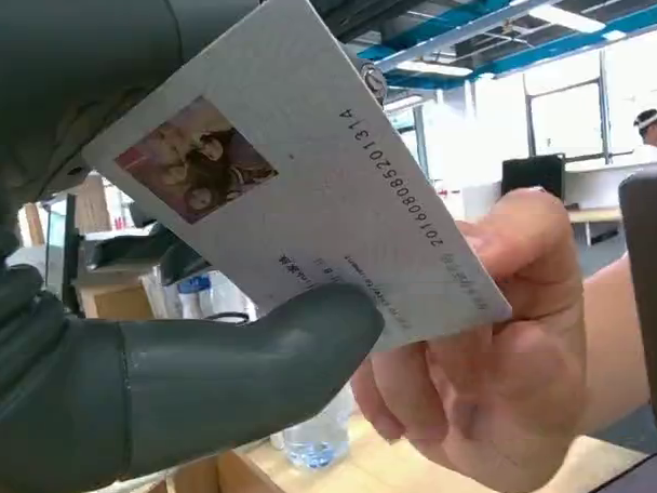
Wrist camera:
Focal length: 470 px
Query: Would you say the spot at pixel (114, 303) is behind the spot at pixel (242, 470), depth-wise, from the camera's view? Return JSON.
Result: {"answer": true}
Query: Would you say the spot at pixel (226, 470) is behind the spot at pixel (206, 297), depth-wise, from the camera's view? Return JSON.
Result: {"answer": false}
Query: From this vantage point, how far off is the spot at pixel (203, 304), in inches? Return JSON.
Result: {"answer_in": 33.3}
Query: Report the point-to-point distance between the spot at pixel (242, 470) and the spot at pixel (206, 297). Report lengths in inches. Return JSON.
Result: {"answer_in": 26.0}
Query: So how far is the spot at pixel (114, 303) from the spot at pixel (226, 470), in inches? Return JSON.
Result: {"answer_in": 35.4}
